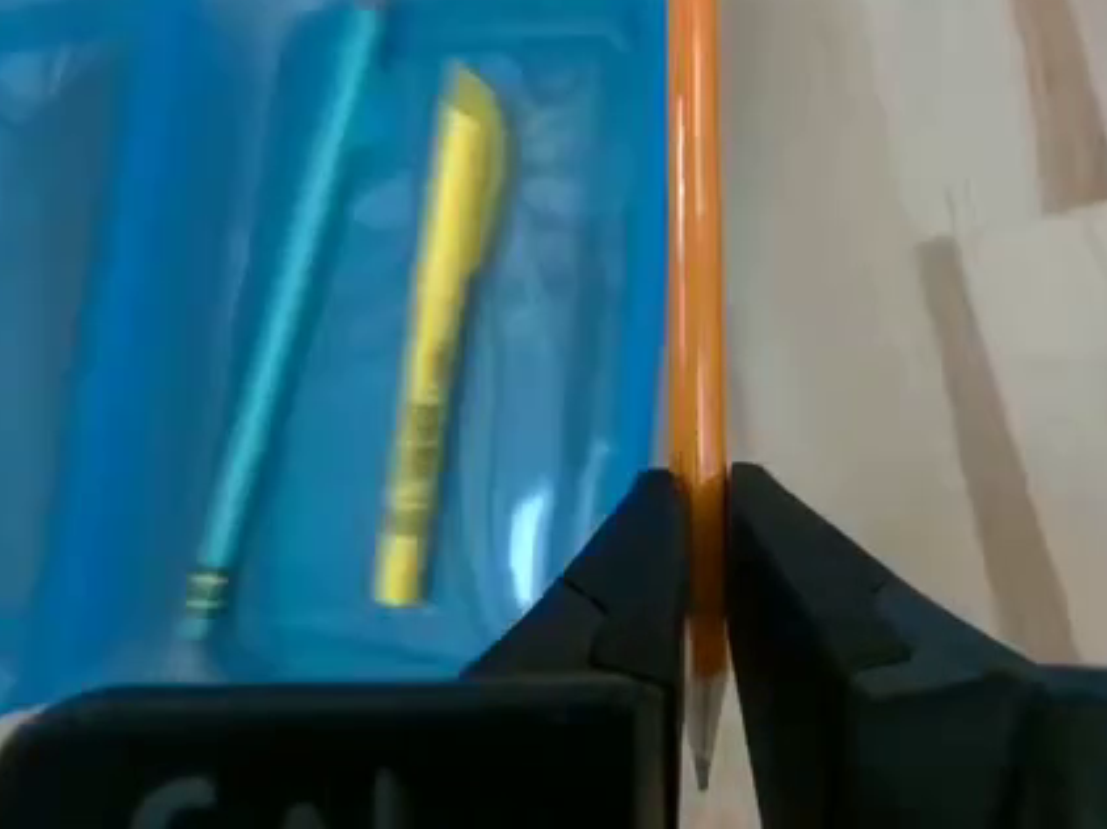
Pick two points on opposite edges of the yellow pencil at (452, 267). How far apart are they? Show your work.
Actual size ≈ 13.8 cm
Opposite edges: (402, 605), (481, 78)
Size in the image = √((481 - 402)² + (605 - 78)²) = 533 px
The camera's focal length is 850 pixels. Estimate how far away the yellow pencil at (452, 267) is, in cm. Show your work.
Distance = focal length · actual size / size in the image = 850 · 13.8 / 533 = 22.0 cm
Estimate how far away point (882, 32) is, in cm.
20.2
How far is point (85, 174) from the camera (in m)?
0.27
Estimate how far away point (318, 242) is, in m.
0.24
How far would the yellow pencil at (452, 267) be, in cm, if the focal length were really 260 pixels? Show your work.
Distance = focal length · actual size / size in the image = 260 · 13.8 / 533 = 6.7 cm
